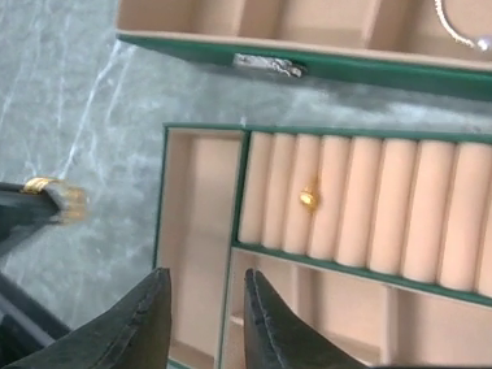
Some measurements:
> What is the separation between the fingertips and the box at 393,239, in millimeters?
roughly 120 mm
